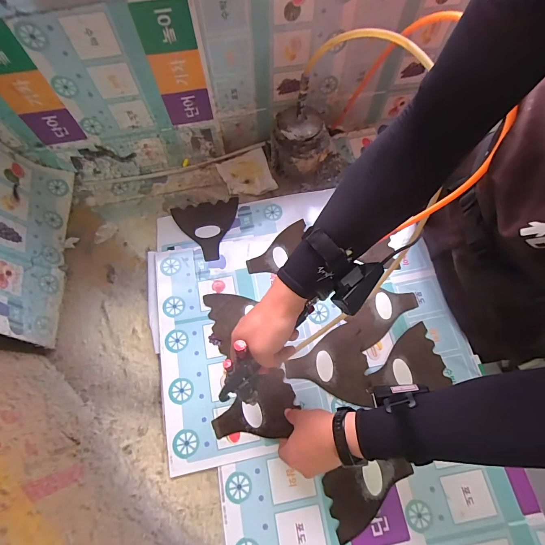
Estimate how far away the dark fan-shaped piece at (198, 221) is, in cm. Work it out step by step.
Edge pixels: (170, 212), (236, 212)
Physical size ≈ 13.3 cm
Apparent size = 236 - 170 = 66 px
Focal length ≈ 310 px
Distance from the camera = focal length · physical size / apparent size = 310 · 13.3 / 66 = 62.5 cm
